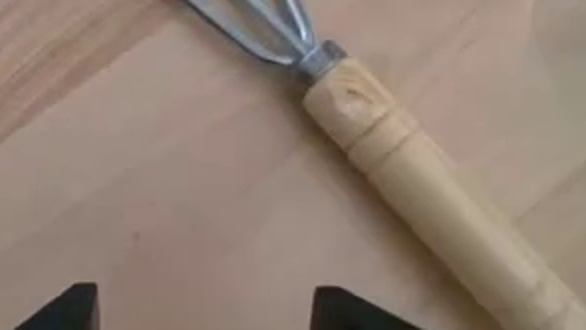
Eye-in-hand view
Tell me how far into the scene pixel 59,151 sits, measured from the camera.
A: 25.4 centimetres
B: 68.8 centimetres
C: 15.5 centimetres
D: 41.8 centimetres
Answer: C
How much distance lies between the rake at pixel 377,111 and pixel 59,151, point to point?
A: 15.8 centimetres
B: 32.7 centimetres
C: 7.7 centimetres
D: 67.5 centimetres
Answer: C
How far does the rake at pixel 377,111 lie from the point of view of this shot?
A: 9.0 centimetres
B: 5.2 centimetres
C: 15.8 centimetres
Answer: C
